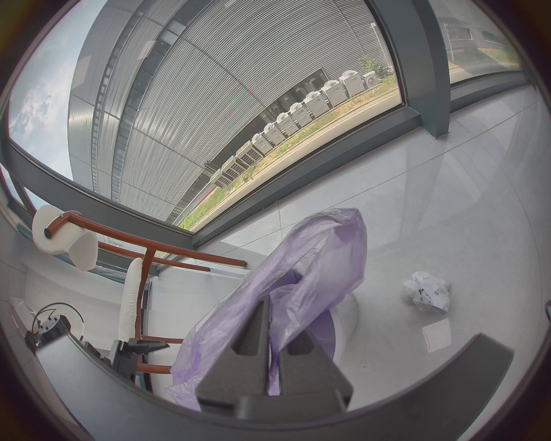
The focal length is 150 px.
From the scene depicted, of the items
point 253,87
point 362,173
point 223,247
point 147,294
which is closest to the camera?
point 253,87

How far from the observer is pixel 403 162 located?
34.0 centimetres

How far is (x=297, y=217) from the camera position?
54.0 cm

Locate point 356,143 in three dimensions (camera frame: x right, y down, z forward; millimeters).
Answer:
(270, -255, 416)

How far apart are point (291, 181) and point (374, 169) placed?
29.2 centimetres

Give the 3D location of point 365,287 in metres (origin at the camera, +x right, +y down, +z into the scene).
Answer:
(0.225, 0.163, 0.317)

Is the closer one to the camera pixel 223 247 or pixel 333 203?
pixel 333 203

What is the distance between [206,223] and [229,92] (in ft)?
2.496

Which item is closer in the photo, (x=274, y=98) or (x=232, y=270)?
(x=274, y=98)

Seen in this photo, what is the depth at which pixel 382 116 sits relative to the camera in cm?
37.6

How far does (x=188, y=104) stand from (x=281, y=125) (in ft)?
1.010

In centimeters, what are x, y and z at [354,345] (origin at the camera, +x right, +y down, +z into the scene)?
(19.7, 30.5, 27.2)

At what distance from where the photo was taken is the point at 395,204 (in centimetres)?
33.2

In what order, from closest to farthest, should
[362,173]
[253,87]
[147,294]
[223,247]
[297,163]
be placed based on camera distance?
[253,87]
[362,173]
[297,163]
[223,247]
[147,294]

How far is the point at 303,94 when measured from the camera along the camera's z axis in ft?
1.181

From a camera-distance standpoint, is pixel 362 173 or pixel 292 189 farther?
pixel 292 189

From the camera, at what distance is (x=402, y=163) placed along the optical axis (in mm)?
341

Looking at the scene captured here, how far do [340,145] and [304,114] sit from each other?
0.162 metres

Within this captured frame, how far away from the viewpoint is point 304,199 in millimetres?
547

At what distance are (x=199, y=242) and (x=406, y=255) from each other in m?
1.069

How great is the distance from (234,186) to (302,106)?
17.41 inches

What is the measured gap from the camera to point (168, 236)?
88.3 centimetres

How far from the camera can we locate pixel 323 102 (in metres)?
0.377
